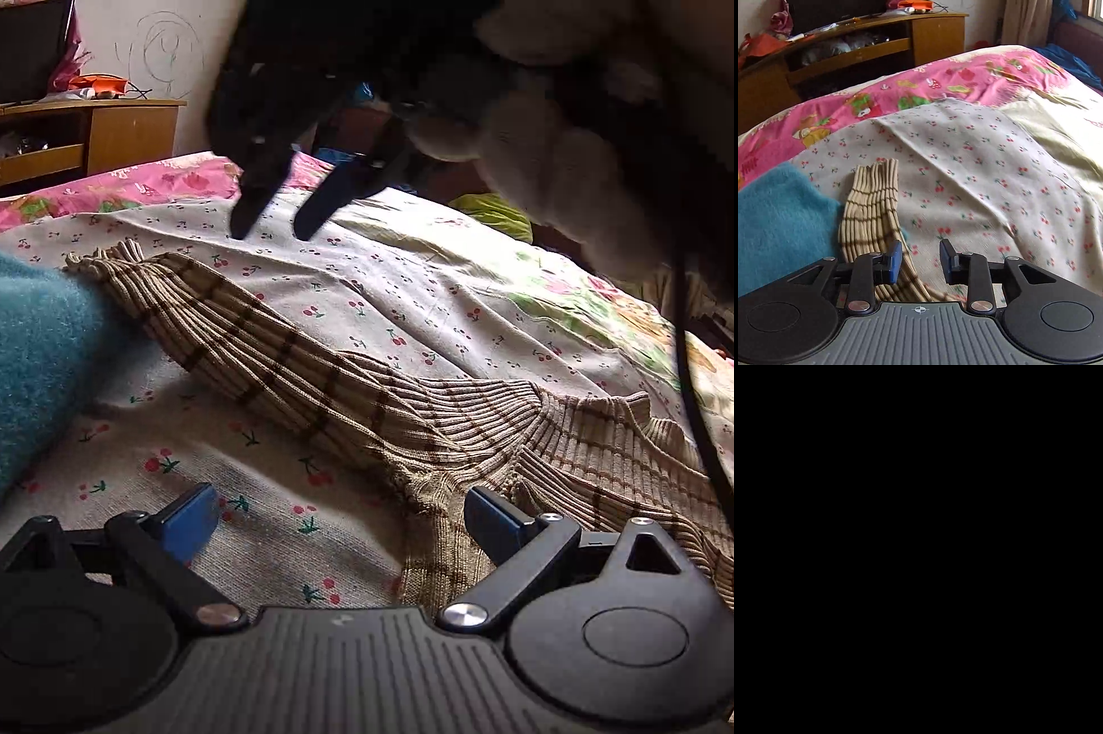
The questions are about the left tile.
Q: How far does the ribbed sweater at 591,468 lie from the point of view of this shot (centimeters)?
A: That's 24.4 centimeters.
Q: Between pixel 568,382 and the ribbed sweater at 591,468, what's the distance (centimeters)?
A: They're about 11.8 centimeters apart.
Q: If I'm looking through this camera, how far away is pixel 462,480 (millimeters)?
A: I'd say 195 millimeters.
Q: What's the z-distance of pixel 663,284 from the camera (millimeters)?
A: I'd say 1526 millimeters.
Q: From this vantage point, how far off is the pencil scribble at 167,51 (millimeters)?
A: 1332 millimeters, roughly.
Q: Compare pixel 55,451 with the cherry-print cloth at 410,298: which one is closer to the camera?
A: pixel 55,451
